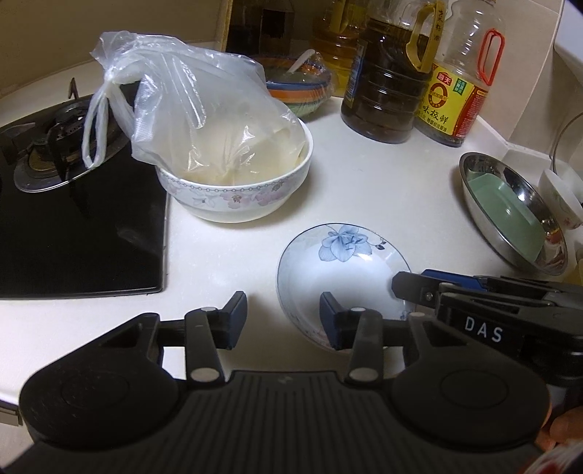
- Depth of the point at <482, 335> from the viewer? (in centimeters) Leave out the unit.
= 9.5
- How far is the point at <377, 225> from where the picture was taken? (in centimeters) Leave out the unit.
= 23.7
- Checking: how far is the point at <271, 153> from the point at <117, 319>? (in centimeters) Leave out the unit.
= 15.7
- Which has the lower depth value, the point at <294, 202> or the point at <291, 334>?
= point at <291, 334>
